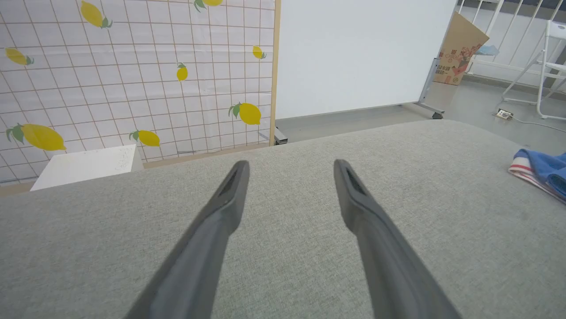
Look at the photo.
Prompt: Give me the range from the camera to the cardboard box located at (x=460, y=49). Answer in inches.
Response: That's 69.2 in.

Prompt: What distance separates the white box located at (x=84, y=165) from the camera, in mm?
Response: Maybe 536 mm.

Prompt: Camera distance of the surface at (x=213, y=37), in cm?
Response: 57.4 cm, roughly.

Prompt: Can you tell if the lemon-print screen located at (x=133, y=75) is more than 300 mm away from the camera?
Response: Yes

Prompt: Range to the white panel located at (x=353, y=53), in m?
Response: Roughly 0.910 m.

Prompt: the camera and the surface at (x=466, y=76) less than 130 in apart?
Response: Yes

